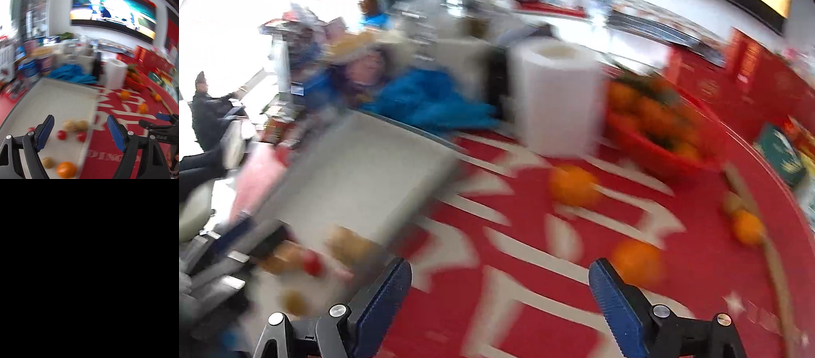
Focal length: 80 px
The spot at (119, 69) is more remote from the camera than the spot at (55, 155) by 6 inches.
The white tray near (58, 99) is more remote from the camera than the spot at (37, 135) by 7 inches.
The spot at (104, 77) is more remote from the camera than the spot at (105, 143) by 5 inches.
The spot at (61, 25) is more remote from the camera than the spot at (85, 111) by 49 inches.
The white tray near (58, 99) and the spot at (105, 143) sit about 7 inches from each other.
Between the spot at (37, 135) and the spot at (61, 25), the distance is 86 inches.
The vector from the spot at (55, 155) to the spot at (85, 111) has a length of 5 inches.
